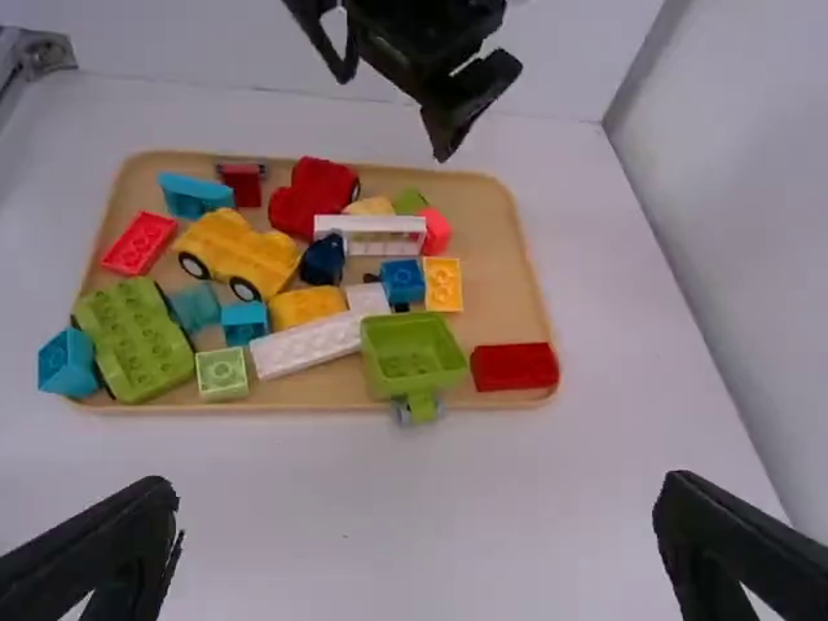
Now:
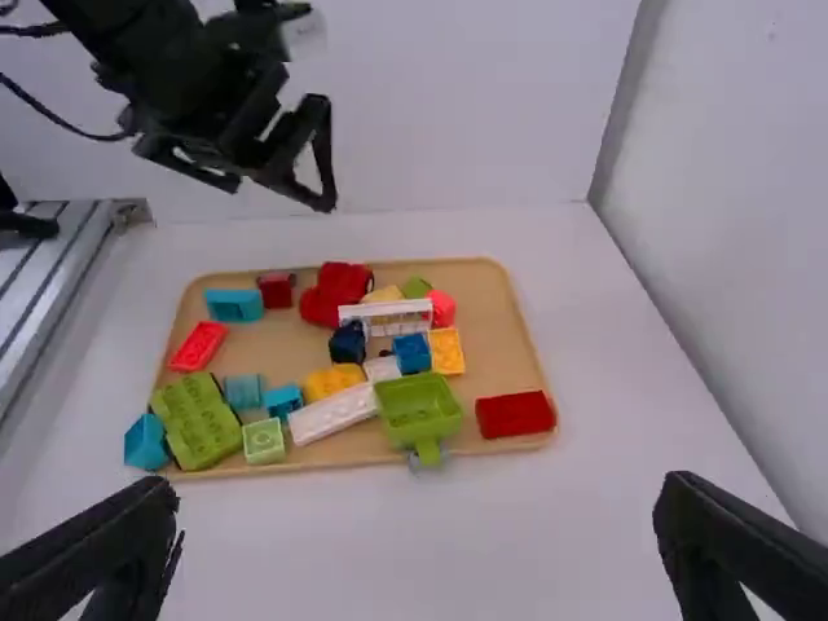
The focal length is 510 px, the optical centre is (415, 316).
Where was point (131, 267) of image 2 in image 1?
[48, 127]
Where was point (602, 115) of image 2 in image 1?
[644, 24]
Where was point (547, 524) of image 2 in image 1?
[542, 493]
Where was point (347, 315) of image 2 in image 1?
[326, 226]
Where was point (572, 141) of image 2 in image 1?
[603, 51]
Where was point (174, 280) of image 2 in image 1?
[107, 152]
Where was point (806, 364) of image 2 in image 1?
out of view
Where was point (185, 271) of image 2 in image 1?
[122, 143]
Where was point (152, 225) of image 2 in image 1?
[74, 74]
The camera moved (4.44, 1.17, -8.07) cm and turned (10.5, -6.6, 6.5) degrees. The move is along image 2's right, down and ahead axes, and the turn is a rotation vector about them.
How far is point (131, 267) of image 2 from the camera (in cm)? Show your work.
Same point in image 1: (48, 127)
Lens distortion: small
Without the rotation = (48, 127) rotated by (-10.5, 6.6, -6.5) degrees = (131, 271)
Shift in y = 271 - 267 = 4 px, too small to triangulate
Depth by eye ≈ 63.3 cm
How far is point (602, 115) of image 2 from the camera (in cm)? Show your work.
Same point in image 1: (644, 24)
Lens distortion: small
Without the rotation = (644, 24) rotated by (-10.5, 6.6, -6.5) degrees = (665, 100)
Shift in x = 665 - 602 = 63 px
Pixels from centre = 665 - 415 = 250 px
Depth = (focal length × move right - pixels from centre × move ahead) / shift = (510 × 4.44 - 250 × (-8.07)) / 63 = (2264.4 - (-2017.5)) / 63 = 4281.9 / 63 = 68.0 cm
